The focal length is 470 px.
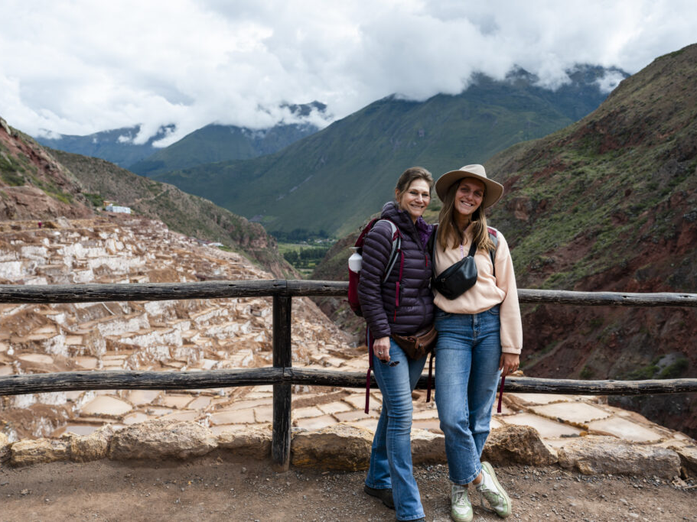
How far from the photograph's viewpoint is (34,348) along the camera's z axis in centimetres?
975

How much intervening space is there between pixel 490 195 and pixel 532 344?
18664mm

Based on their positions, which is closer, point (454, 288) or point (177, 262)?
point (454, 288)

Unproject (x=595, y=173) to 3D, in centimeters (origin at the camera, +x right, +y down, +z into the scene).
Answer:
(1469, -522, 2792)

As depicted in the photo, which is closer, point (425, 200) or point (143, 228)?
point (425, 200)

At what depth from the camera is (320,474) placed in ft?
11.2

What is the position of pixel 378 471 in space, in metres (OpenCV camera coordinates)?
(0.19, 1.36, 3.03)

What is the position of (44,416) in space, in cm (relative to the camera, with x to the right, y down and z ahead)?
(-473, 243, 740)

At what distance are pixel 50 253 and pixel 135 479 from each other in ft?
56.4

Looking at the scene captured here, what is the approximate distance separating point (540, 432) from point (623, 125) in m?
31.8

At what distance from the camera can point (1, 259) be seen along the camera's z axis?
1524 centimetres

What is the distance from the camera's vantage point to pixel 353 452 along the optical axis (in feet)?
11.2

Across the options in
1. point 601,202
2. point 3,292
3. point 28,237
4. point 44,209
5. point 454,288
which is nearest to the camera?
point 454,288

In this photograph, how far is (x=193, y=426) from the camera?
359 centimetres

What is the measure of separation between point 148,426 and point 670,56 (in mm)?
44469

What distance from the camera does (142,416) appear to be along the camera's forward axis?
23.0 feet

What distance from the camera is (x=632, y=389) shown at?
139 inches

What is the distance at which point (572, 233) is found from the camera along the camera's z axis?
23.4m

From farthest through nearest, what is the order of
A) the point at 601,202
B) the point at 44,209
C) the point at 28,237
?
the point at 44,209 → the point at 601,202 → the point at 28,237

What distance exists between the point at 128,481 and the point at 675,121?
30605mm

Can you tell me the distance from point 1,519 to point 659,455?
4.49 meters

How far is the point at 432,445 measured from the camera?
11.4ft

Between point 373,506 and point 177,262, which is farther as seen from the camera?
point 177,262
